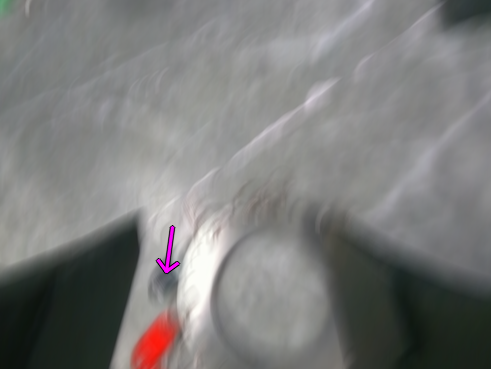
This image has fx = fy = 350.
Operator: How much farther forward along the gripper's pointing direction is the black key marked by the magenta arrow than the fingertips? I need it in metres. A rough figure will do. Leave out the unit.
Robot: 0.04
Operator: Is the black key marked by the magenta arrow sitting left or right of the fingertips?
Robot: left
